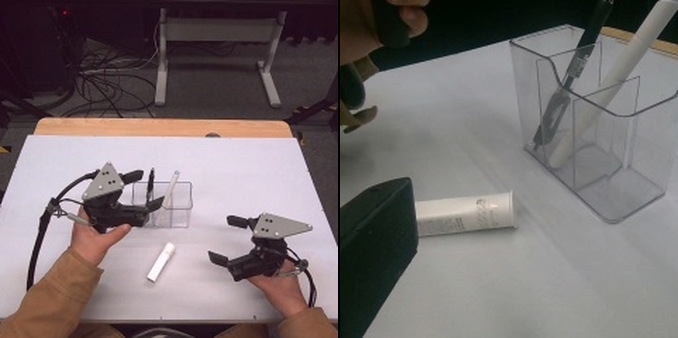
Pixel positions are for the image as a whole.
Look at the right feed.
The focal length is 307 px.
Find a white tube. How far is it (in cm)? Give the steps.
Position in the image: (463, 213)
Opposite edges: (465, 197), (469, 231)
Apparent size = sqrt((469 - 465)**2 + (231 - 197)**2) = 34 px
True size ~ 2.4 cm
Depth = focal length * true size / apparent size = 307 * 2.4 / 34 = 21.7 cm
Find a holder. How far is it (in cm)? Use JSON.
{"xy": [642, 141], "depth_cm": 18.0}
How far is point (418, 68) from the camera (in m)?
0.510
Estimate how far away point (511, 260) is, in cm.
19.8
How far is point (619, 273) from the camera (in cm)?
18.4
